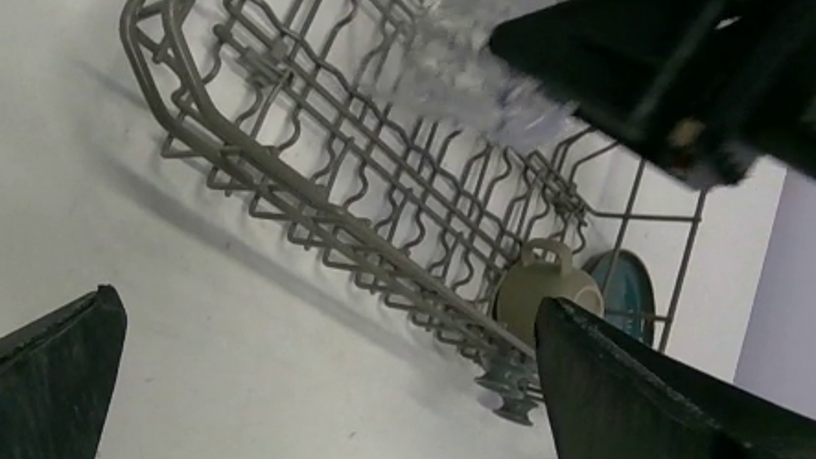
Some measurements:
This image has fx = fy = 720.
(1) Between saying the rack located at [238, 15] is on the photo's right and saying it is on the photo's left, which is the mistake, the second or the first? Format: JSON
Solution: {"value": "the first"}
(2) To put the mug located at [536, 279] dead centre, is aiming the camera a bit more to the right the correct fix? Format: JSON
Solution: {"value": "yes"}
